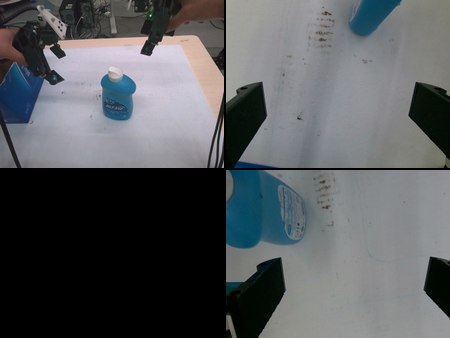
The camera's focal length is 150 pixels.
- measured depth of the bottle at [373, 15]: 19.3cm.
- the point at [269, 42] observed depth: 24.2cm.
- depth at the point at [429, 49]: 27.6cm.
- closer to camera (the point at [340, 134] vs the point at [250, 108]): The point at [250, 108].
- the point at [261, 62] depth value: 24.0cm.
